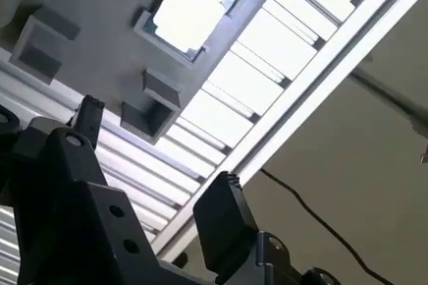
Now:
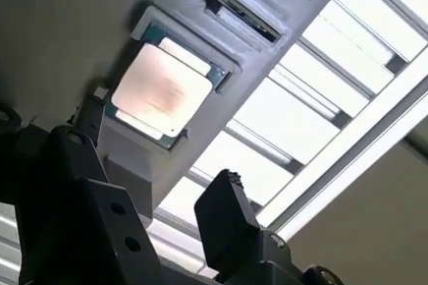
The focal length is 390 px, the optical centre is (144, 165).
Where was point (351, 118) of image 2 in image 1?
[325, 41]
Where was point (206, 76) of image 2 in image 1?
[220, 2]
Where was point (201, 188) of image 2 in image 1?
[213, 99]
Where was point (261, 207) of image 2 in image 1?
[258, 118]
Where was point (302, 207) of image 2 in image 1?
[290, 117]
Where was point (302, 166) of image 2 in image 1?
[290, 81]
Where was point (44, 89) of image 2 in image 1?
[103, 15]
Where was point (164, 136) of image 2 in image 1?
[189, 49]
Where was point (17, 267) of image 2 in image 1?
hidden
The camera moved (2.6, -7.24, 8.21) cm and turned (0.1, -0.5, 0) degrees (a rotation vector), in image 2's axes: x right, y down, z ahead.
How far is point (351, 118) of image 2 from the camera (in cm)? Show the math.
Same point in image 1: (325, 41)
Lens distortion: small
Without the rotation = (325, 41) rotated by (-0.1, 0.5, 0) degrees = (329, 41)
Shift in y = 41 - 118 = -77 px
Pixels from centre = 41 - 165 = -124 px
Depth = (focal length × move down - pixels from centre × move ahead) / shift = (390 × (-7.24) - (-124) × 8.21) / (-77) = (-2823.6 - (-1018.04)) / (-77) = -1805.56 / (-77) = 23.4 cm
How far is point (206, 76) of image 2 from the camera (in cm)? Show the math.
Same point in image 1: (220, 2)
Lens distortion: small
Without the rotation = (220, 2) rotated by (-0.1, 0.5, 0) degrees = (223, 3)
Shift in y = 3 - 76 = -73 px
Pixels from centre = 3 - 165 = -162 px
Depth = (focal length × move down - pixels from centre × move ahead) / shift = (390 × (-7.24) - (-162) × 8.21) / (-73) = (-2823.6 - (-1330.02)) / (-73) = -1493.58 / (-73) = 20.5 cm
